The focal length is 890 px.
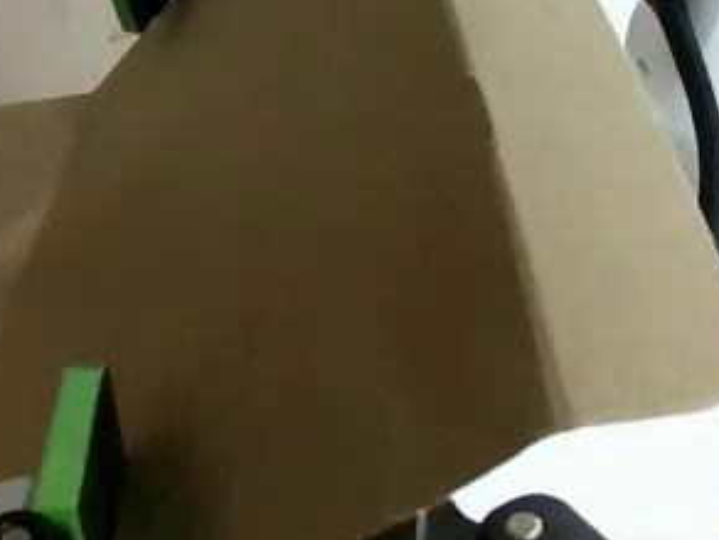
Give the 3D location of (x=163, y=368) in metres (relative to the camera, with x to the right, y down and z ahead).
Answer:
(-0.038, 0.020, 0.175)

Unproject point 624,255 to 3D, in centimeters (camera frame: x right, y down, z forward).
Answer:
(3.4, -0.1, 11.1)

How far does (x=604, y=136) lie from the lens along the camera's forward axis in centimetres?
12.3

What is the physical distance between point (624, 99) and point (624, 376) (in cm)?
4.8

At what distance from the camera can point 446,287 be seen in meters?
0.117

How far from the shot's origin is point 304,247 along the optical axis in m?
0.150

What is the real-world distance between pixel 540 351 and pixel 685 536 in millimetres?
3094

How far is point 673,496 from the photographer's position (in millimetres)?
2920

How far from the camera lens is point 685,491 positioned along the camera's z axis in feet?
9.578

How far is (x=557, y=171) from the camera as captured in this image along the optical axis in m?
0.117

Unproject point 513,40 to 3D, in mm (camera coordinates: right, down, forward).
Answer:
(24, -34, 133)

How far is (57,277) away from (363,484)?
0.156m

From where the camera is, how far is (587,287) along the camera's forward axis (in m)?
0.107

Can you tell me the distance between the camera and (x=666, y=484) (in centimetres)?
294.5

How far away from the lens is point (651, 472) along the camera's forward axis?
9.772ft

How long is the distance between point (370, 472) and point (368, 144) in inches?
2.17

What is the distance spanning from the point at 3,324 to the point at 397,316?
0.165 m
